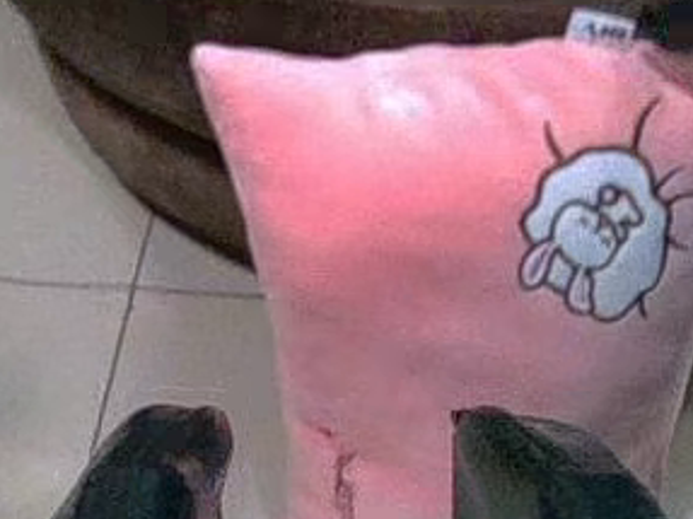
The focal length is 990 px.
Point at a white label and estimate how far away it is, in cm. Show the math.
Pixel: (600, 27)
Edge pixels: (567, 22), (634, 33)
Size in the image = sqrt((634 - 567)^2 + (33 - 22)^2) = 68 px
Real size: about 3.1 cm
Distance = focal length * real size / size in the image = 990 * 3.1 / 68 = 45.1 cm
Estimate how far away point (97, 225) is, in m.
0.877
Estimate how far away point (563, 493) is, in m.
0.077
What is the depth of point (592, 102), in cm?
45.1
